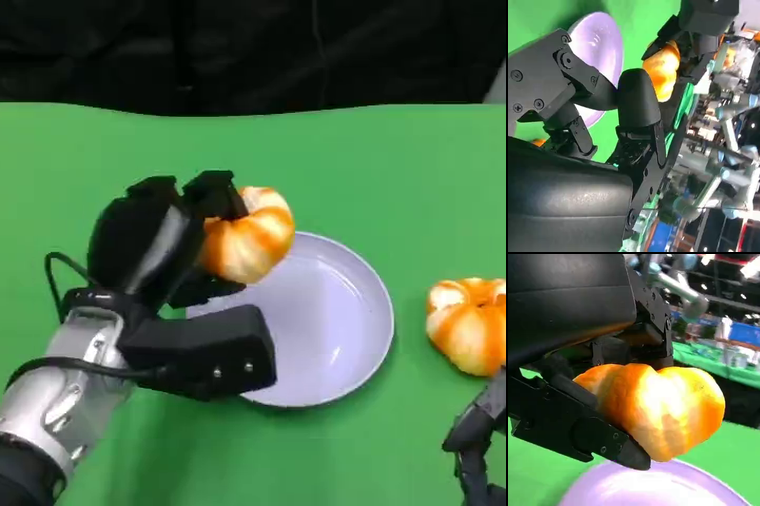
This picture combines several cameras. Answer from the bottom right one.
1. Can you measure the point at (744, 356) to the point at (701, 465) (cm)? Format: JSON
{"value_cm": 64.9}
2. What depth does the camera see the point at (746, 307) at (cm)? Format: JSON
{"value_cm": 387.1}
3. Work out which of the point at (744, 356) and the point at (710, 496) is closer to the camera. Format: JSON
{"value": "point at (710, 496)"}
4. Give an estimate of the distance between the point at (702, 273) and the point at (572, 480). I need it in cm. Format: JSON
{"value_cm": 442.2}
